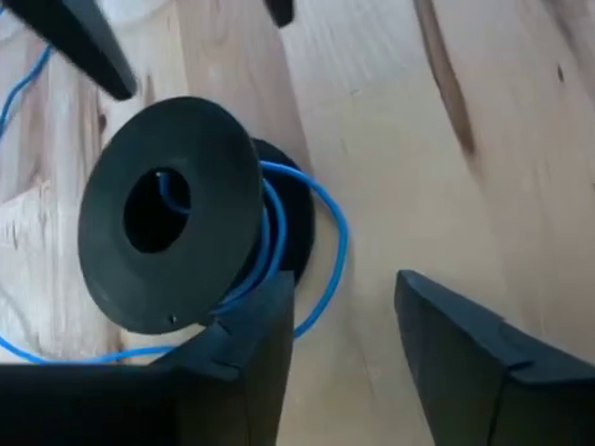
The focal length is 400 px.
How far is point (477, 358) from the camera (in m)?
0.066
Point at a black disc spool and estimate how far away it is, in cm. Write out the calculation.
Position in the image: (166, 258)
Endpoints: (104, 311), (240, 125)
Span in the image = sqrt((240 - 104)**2 + (311 - 125)**2) = 230 px
Actual span ~ 6.4 cm
Depth = focal length * actual span / span in the image = 400 * 6.4 / 230 = 11.1 cm
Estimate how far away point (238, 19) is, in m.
0.155
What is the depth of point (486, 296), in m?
0.100
